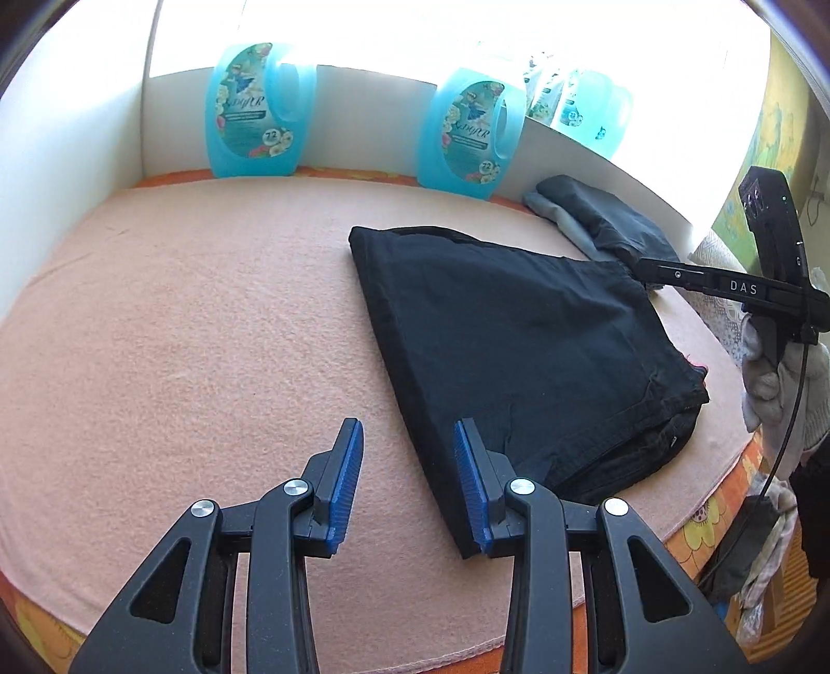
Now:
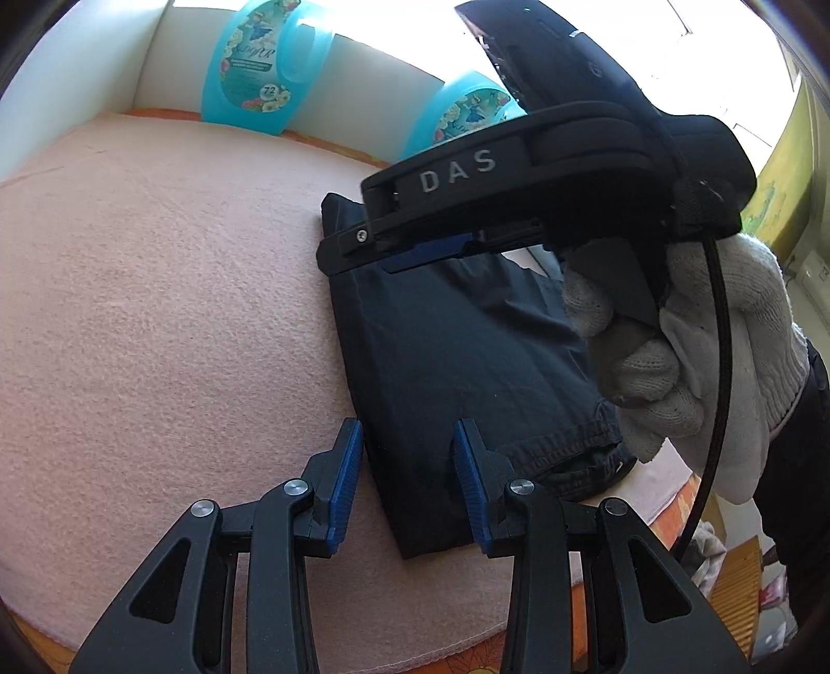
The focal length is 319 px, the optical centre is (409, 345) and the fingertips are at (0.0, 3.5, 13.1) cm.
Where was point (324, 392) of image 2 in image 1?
[379, 420]
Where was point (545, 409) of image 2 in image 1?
[594, 398]
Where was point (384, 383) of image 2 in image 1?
[432, 404]
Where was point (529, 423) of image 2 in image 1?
[577, 416]
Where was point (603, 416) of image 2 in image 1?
[653, 394]
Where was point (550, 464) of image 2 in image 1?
[599, 454]
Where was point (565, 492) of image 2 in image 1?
[616, 477]
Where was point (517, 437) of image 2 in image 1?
[565, 432]
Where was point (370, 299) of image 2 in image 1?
[410, 327]
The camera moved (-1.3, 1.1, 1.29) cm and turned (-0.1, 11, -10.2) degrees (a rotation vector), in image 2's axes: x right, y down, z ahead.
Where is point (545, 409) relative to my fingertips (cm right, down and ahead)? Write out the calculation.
Same point in image 1: (594, 398)
Lens distortion: too large to triangulate
Estimated depth: about 19.5 cm
Right of the camera: about 9.0 cm
Down from the camera: about 4.2 cm
Offset = (right, down, depth) - fingertips = (9.0, 4.2, 19.5) - (0.0, 3.5, 13.1) = (9.0, 0.7, 6.4) cm
Between the fingers? no
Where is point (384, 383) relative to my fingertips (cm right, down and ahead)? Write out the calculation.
Same point in image 1: (432, 404)
Lens distortion: small
Corrected for the turn = (432, 404) rotated by (0.1, -11, 10.2) degrees = (360, 402)
Parallax in x = 360 - 384 = -24 px
Pixels from centre = 360 - 409 = -49 px
Depth = (focal length * move right - pixels from centre * move ahead) / parallax = (319 * (-1.3) - (-49) * 1.29) / (-24) = (-414.7 - (-63.21)) / (-24) = -351.49 / (-24) = 14.6 cm
Right of the camera = (x - centre x) * depth / focal length = (384 - 409) * 14.6 / 319 = -1.1 cm
Down from the camera = (y - centre y) * depth / focal length = (383 - 345) * 14.6 / 319 = 1.7 cm
Offset = (right, down, depth) - fingertips = (-1.1, 1.7, 14.6) - (0.0, 3.5, 13.1) = (-1.1, -1.8, 1.5) cm
Between the fingers? no
